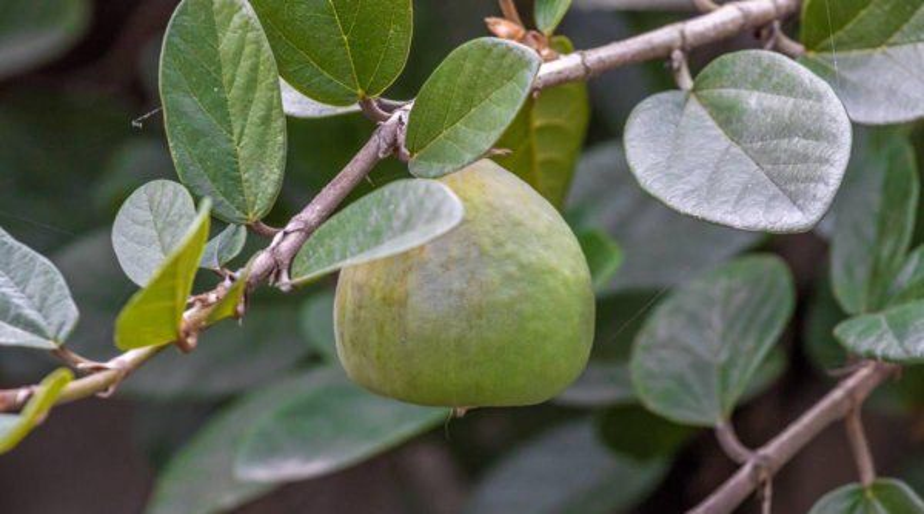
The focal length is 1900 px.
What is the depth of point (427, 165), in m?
0.427
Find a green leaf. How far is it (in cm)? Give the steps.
Pixel: (744, 145)
Edges: (626, 143), (849, 145)
Size in the image = sqrt((849 - 626)^2 + (145 - 143)^2) = 223 px
Real size: about 5.2 cm
Distance = focal length * real size / size in the image = 1900 * 5.2 / 223 = 44.3 cm
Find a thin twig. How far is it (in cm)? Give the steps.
Pixel: (860, 447)
Edges: (852, 410), (869, 483)
Size in the image = sqrt((869 - 852)^2 + (483 - 410)^2) = 75 px
Real size: about 2.2 cm
Distance = focal length * real size / size in the image = 1900 * 2.2 / 75 = 55.7 cm
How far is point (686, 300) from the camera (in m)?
0.623
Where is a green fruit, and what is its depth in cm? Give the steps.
Pixel: (473, 305)
Edges: (347, 370), (578, 250)
Size in the image = sqrt((578 - 347)^2 + (370 - 250)^2) = 260 px
Real size: about 5.7 cm
Distance = focal length * real size / size in the image = 1900 * 5.7 / 260 = 41.7 cm
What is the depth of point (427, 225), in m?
0.377
